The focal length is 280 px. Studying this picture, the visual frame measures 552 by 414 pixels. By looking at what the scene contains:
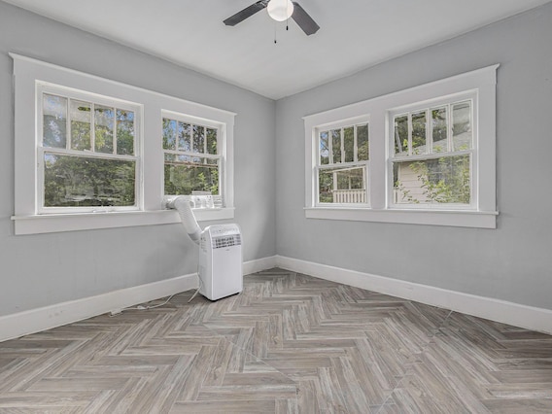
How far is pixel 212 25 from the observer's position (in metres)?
2.77

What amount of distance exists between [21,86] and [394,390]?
3.72 meters

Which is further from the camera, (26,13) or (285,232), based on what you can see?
(285,232)

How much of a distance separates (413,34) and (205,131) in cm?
270

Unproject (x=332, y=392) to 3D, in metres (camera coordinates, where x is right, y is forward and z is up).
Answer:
(0.35, 1.75, -1.14)

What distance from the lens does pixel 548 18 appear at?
2419 mm

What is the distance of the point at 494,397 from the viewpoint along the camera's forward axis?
1.67m

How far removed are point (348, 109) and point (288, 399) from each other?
3.34 meters

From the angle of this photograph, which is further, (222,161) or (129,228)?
(222,161)

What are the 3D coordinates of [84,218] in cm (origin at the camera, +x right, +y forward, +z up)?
(-189, 283, -11)

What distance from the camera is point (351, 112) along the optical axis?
3755mm

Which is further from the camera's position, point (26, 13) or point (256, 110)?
point (256, 110)

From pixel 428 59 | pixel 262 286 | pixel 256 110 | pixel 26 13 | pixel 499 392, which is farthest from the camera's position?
pixel 256 110

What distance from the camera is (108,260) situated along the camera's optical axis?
3.01m

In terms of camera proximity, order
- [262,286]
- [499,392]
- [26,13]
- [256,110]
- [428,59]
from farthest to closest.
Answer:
1. [256,110]
2. [262,286]
3. [428,59]
4. [26,13]
5. [499,392]

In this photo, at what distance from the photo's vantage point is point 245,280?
4.08 m

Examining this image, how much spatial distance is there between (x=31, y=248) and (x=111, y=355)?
1249mm

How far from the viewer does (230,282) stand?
11.2ft

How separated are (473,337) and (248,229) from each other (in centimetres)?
301

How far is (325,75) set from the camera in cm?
383

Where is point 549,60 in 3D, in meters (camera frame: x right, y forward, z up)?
(2.36, 2.42, 1.26)

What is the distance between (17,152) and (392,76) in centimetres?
390

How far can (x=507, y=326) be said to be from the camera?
258 centimetres
